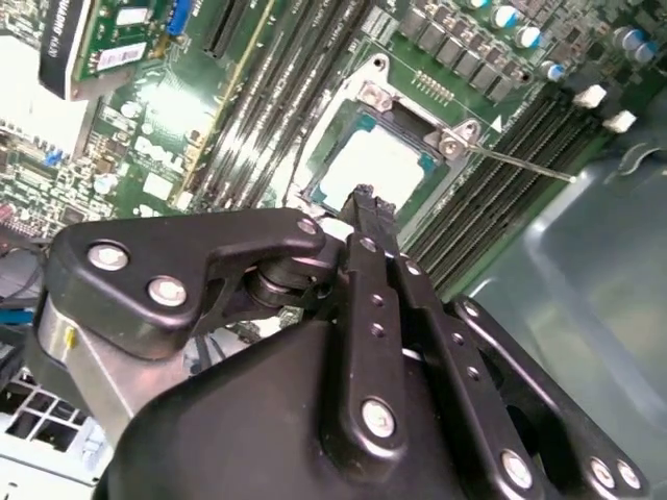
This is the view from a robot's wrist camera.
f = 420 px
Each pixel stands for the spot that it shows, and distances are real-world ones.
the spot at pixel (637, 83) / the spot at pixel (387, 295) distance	7.2 inches
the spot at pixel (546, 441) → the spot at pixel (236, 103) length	7.1 inches
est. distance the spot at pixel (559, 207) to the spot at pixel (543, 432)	6.3 inches
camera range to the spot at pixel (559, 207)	8.7 inches
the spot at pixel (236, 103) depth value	7.8 inches
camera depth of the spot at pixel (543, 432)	3.7 inches
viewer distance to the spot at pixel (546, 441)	3.6 inches
